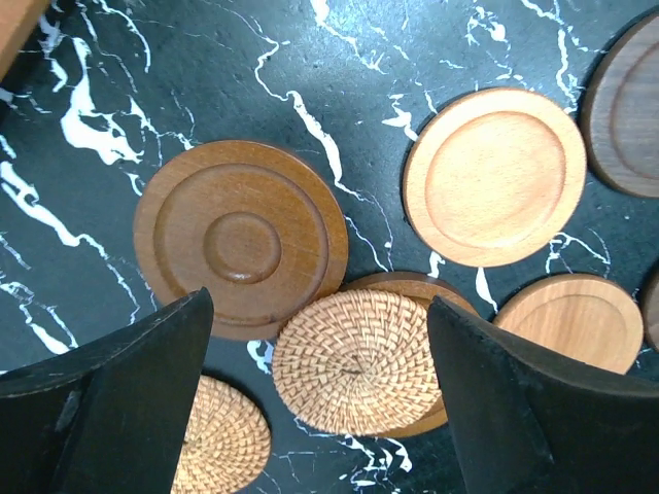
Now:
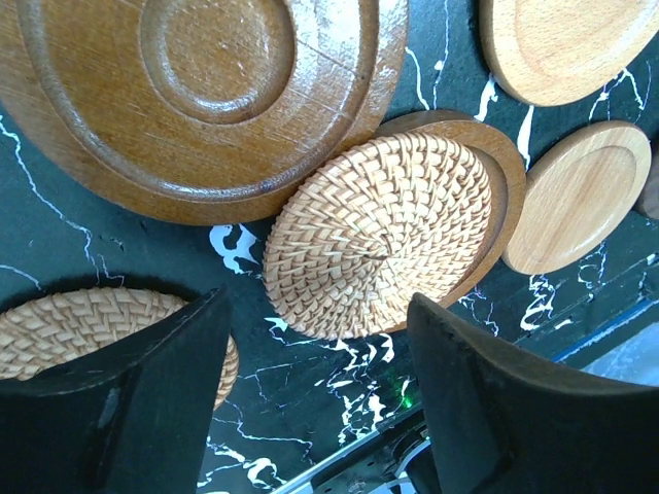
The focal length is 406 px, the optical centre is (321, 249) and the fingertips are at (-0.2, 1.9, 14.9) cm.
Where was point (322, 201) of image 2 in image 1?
[303, 331]
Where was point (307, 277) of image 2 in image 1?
[302, 380]
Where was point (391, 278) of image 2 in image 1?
[369, 389]
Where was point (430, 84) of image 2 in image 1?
[385, 256]
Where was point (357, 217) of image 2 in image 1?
[330, 342]
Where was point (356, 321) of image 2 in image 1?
[348, 421]
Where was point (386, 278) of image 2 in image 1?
[364, 389]
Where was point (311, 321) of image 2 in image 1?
[311, 414]
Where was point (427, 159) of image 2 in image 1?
[374, 306]
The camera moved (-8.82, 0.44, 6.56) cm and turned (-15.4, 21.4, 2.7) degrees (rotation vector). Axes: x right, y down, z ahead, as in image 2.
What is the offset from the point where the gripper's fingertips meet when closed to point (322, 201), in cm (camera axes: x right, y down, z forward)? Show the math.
In image 1: (303, 331)
Lens distortion: small
With the camera's turn undone = (303, 331) rotated by (15.4, -21.4, -2.7) degrees = (143, 226)
Shift in x = 143 - 322 = -179 px
Pixels from centre = 143 - 321 = -178 px
Depth = (focal length * move right - pixels from centre * move ahead) / shift = (406 * (-8.82) - (-178) * 6.56) / (-179) = (-3580.92 - (-1167.68)) / (-179) = -2413.24 / (-179) = 13.5 cm
Right of the camera = (x - centre x) * depth / focal length = (322 - 321) * 13.5 / 406 = 0.0 cm
Down from the camera = (y - centre y) * depth / focal length = (201 - 249) * 13.5 / 406 = -1.6 cm
From the fingertips = (right, down, depth) - fingertips = (0.0, -1.6, 13.5) - (-0.2, 1.9, 14.9) = (0.2, -3.5, -1.4) cm
Between the fingers? no
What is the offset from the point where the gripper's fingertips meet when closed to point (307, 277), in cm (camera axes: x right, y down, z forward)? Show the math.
In image 1: (302, 380)
Lens distortion: small
With the camera's turn undone = (302, 380) rotated by (15.4, -21.4, -2.7) degrees = (148, 276)
Shift in x = 148 - 307 = -159 px
Pixels from centre = 148 - 321 = -173 px
Depth = (focal length * move right - pixels from centre * move ahead) / shift = (406 * (-8.82) - (-173) * 6.56) / (-159) = (-3580.92 - (-1134.88)) / (-159) = -2446.04 / (-159) = 15.4 cm
Right of the camera = (x - centre x) * depth / focal length = (307 - 321) * 15.4 / 406 = -0.5 cm
Down from the camera = (y - centre y) * depth / focal length = (277 - 249) * 15.4 / 406 = 1.1 cm
From the fingertips = (right, down, depth) - fingertips = (-0.5, 1.1, 15.4) - (-0.2, 1.9, 14.9) = (-0.3, -0.8, 0.5) cm
Between the fingers? maybe
